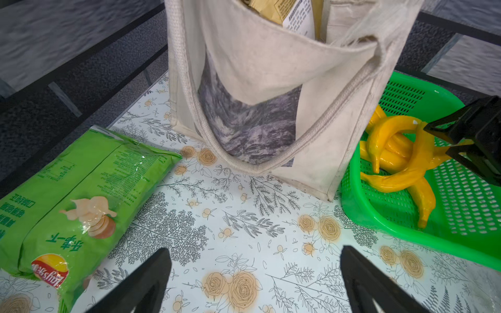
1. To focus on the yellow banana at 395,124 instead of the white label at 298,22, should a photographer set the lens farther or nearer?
farther
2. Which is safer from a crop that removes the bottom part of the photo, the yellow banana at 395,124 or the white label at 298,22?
the white label
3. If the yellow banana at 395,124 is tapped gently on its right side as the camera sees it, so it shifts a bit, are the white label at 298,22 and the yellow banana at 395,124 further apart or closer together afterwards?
closer together
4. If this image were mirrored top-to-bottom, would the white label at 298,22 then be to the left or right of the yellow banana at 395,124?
left
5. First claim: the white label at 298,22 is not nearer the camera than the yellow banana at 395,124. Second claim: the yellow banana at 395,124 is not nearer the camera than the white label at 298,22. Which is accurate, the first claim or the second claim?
the second claim
